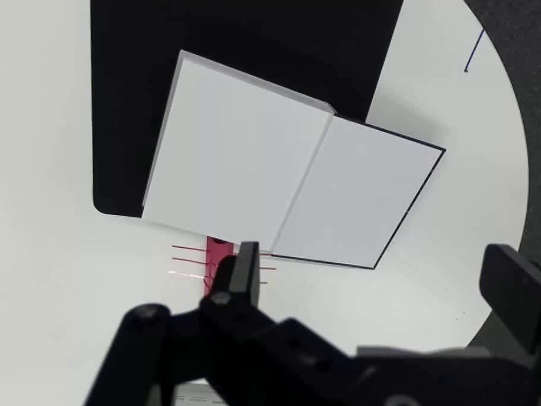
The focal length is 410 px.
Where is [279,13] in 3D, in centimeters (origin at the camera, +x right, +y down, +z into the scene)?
(1.2, -23.9, 51.7)

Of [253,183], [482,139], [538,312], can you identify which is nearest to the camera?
[538,312]

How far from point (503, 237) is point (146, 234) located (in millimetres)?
621

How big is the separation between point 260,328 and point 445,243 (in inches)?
27.24

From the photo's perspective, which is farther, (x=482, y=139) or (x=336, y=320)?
(x=336, y=320)

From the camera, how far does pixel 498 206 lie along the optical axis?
0.687 m

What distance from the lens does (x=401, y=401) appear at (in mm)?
71

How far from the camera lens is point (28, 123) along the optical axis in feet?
1.821

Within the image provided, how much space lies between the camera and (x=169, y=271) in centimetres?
69.6

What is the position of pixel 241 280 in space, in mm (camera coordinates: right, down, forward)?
(-9, 24, 126)

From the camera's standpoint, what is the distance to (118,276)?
2.269 ft

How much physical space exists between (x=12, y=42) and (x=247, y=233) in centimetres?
37.7

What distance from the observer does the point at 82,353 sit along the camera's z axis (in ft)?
2.540

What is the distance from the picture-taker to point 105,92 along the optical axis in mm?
542

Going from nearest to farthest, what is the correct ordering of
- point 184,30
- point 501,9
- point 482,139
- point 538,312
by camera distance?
point 538,312, point 184,30, point 482,139, point 501,9

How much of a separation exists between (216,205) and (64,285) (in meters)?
0.315

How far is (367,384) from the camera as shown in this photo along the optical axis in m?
0.076

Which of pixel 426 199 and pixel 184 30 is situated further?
pixel 426 199

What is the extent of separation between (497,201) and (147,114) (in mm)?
581

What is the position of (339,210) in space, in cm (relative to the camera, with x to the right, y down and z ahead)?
(10.7, 1.2, 62.4)

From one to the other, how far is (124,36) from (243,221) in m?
0.283

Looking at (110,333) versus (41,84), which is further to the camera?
(110,333)

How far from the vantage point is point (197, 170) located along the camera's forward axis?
0.552m
